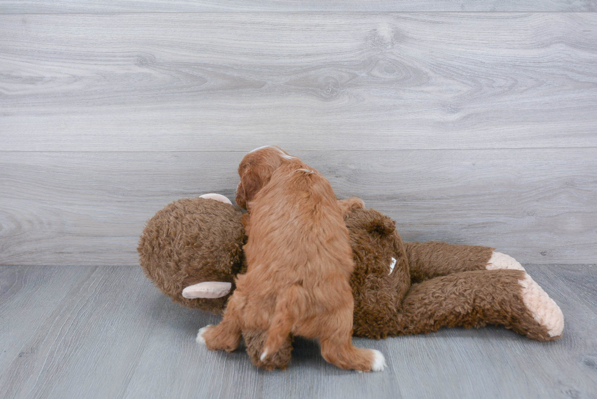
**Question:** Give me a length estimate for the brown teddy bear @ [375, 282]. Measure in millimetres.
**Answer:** 560 mm

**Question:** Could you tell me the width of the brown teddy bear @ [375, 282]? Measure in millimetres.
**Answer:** 171 mm

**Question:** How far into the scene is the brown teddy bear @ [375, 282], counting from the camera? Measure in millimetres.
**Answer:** 719 mm

